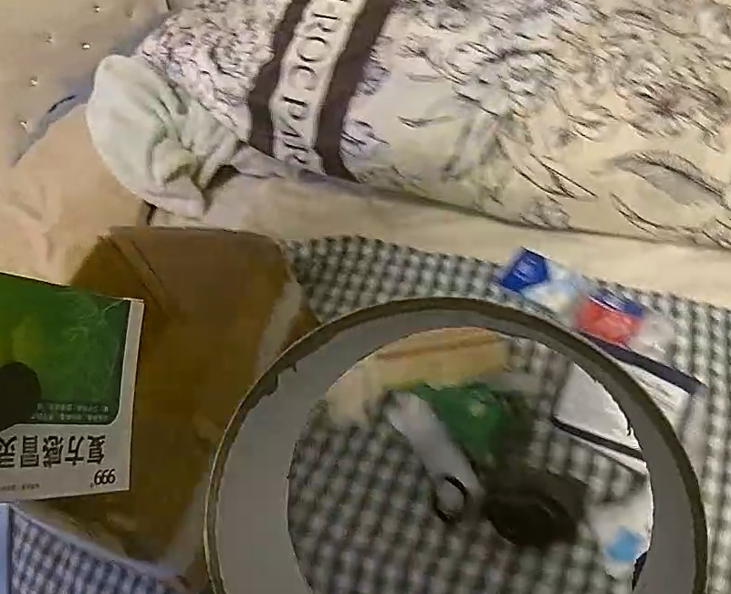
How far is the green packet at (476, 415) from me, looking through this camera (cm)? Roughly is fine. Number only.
41
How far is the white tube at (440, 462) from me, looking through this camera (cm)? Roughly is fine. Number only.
41
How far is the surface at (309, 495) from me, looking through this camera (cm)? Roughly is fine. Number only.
43
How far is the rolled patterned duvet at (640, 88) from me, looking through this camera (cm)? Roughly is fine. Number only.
47
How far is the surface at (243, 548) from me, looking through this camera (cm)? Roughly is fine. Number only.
10
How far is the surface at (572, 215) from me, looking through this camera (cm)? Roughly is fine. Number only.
54
